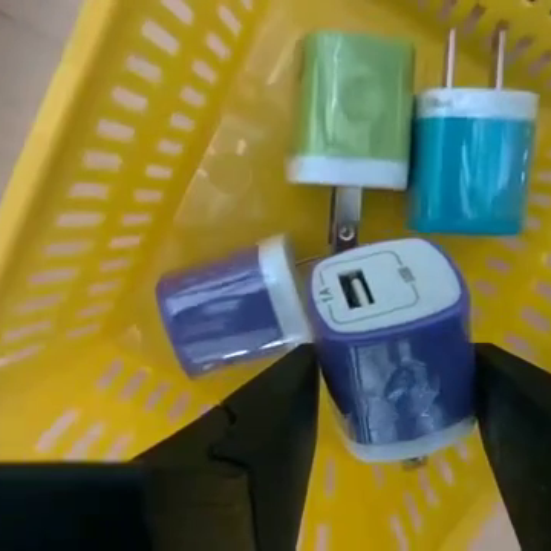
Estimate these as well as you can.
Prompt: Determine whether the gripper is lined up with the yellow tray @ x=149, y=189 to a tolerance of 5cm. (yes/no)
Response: No

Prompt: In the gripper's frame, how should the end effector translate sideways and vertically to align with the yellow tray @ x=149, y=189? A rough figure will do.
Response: 0.06m left; 0.03m up.

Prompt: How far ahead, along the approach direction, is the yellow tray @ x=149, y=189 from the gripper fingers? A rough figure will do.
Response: 0.03m forward.

